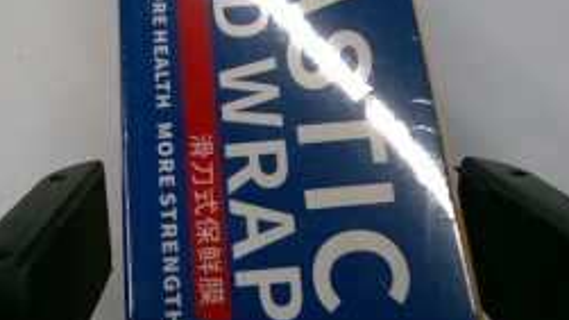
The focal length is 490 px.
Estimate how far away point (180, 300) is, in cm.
7.8
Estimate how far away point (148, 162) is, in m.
0.08
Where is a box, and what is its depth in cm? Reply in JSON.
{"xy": [302, 307], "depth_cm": 7.8}
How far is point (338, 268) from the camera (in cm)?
7.9
